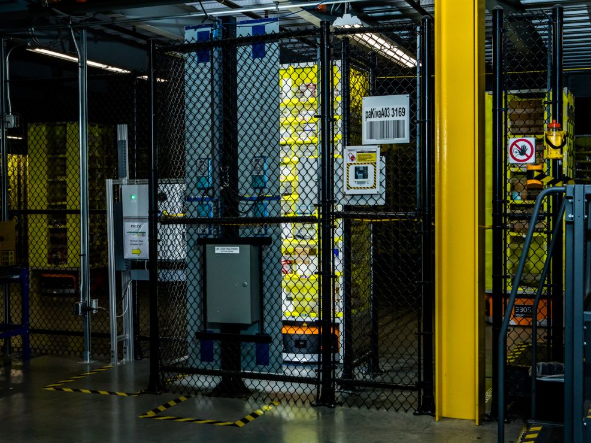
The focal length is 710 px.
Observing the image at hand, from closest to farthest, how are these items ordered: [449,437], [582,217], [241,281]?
[582,217], [449,437], [241,281]

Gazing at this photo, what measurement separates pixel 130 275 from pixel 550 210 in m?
4.73

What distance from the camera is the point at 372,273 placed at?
758 cm

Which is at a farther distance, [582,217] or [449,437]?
[449,437]

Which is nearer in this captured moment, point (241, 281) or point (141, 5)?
point (241, 281)

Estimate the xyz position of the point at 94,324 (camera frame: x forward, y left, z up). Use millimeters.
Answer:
(11437, 3215, -1651)

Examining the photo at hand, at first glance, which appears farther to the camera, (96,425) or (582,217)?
(96,425)

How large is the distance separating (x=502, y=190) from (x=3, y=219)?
6.36 meters

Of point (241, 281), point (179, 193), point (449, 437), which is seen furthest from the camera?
point (179, 193)

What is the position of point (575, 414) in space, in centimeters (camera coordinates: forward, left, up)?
(385, -151, -104)

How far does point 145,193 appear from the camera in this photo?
27.1 feet

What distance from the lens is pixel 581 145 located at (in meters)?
14.4

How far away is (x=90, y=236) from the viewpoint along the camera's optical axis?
15309 mm

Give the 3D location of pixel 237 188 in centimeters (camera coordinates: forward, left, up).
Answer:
(715, 58, 33)

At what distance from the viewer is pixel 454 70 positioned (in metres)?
5.97

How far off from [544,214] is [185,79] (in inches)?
148

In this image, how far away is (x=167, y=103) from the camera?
7768mm

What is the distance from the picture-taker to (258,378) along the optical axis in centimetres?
665

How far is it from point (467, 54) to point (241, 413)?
368 cm

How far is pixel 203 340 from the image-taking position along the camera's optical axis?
23.2 ft

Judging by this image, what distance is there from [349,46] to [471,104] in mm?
1556

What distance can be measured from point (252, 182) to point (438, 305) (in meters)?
2.25

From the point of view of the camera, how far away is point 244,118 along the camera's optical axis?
721 cm
